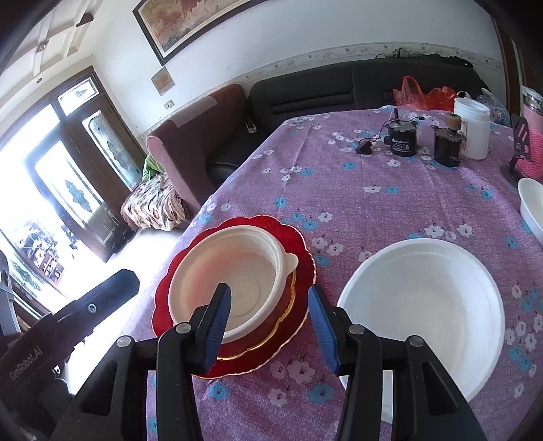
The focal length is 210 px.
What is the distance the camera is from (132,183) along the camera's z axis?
267.3 cm

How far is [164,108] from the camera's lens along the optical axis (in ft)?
6.642

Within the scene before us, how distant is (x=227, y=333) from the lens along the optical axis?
0.549ft

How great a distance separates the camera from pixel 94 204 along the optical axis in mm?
2142

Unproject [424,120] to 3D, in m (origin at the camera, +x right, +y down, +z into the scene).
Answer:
(0.394, -0.285, 0.354)

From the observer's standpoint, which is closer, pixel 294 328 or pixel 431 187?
pixel 294 328

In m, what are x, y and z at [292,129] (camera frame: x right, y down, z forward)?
(0.072, -0.308, 0.558)

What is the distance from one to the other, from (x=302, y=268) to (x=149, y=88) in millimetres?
2876

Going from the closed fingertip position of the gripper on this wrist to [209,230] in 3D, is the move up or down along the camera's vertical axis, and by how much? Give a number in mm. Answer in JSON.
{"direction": "up", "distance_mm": 42}

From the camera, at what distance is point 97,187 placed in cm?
212.3

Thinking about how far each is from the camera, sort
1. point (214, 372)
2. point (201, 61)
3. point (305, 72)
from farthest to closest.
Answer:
1. point (201, 61)
2. point (305, 72)
3. point (214, 372)

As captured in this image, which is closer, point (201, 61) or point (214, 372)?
point (214, 372)

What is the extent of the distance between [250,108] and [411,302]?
1.716 meters

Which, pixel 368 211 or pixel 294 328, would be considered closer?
pixel 294 328

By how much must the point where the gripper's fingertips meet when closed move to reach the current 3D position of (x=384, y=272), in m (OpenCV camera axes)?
(0.099, -0.004, 0.029)

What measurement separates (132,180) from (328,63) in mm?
3019

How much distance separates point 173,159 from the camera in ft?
3.761

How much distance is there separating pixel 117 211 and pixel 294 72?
2839 millimetres

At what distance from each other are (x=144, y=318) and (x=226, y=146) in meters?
1.348

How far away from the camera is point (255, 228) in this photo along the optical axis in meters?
0.244

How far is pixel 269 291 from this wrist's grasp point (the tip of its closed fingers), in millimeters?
109

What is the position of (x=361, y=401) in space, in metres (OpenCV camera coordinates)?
(0.028, 0.049, 0.042)

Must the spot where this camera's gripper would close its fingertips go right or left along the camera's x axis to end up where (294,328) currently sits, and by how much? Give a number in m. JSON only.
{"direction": "right", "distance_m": 0.021}

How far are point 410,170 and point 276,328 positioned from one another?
32.2 centimetres

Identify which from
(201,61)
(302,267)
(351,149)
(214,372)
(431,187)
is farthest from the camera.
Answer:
(201,61)

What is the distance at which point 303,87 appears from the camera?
119.1cm

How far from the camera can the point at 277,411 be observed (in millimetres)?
144
